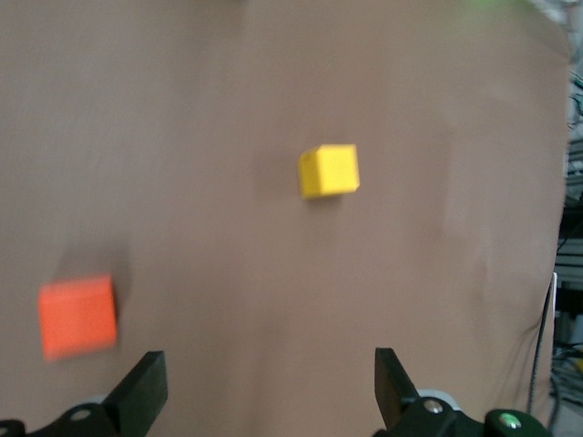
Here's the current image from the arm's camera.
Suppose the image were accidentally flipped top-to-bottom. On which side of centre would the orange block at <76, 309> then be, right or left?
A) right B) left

B

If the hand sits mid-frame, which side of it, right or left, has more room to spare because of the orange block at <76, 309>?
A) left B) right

B

